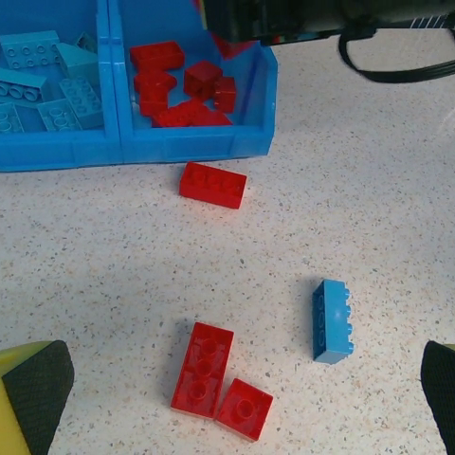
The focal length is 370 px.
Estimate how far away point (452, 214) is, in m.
0.44
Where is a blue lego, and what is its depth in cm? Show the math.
Pixel: (333, 346)
Opposite edges: (329, 279), (334, 363)
Size in the image = √((334 - 329)² + (363 - 279)²) = 84 px
Actual size ≈ 6.8 cm
Depth = focal length × actual size / size in the image = 370 × 6.8 / 84 = 30.0 cm
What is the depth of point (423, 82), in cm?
59.4
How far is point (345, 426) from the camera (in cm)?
28.6
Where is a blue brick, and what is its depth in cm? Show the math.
Pixel: (78, 92)
Opposite edges: (73, 107), (95, 95)
Size in the image = √((95 - 73)² + (107 - 95)²) = 25 px
Actual size ≈ 2.8 cm
Depth = focal length × actual size / size in the image = 370 × 2.8 / 25 = 41.4 cm
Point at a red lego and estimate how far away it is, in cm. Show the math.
Pixel: (196, 397)
Opposite edges: (191, 414), (215, 328)
Size in the image = √((215 - 191)² + (414 - 328)²) = 89 px
Actual size ≈ 6.3 cm
Depth = focal length × actual size / size in the image = 370 × 6.3 / 89 = 26.2 cm
